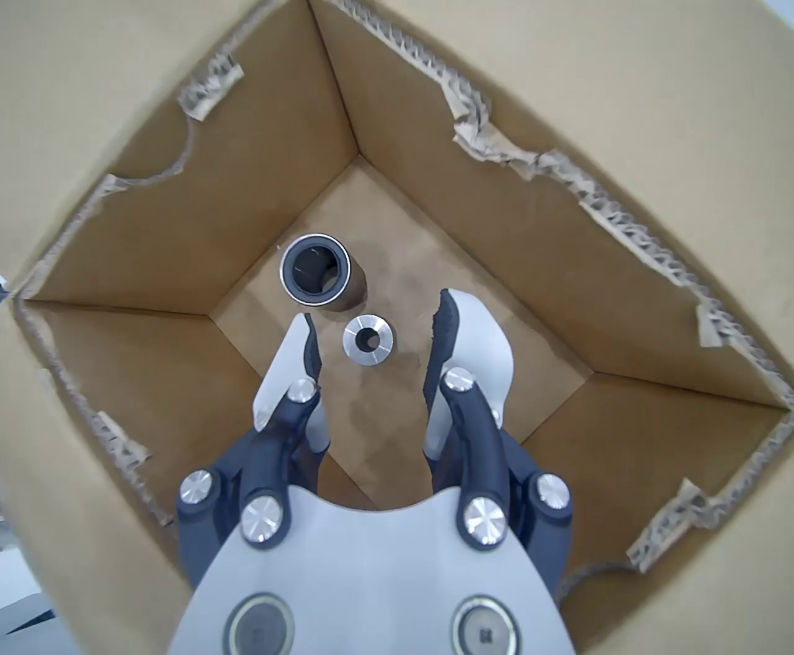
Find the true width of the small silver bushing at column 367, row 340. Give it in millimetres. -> The small silver bushing at column 367, row 340: about 38 mm.
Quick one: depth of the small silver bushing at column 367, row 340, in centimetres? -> 22.9 cm.
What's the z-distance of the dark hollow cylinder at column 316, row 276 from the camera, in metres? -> 0.231 m from the camera.
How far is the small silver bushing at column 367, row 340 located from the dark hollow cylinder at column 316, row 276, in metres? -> It's about 0.064 m.
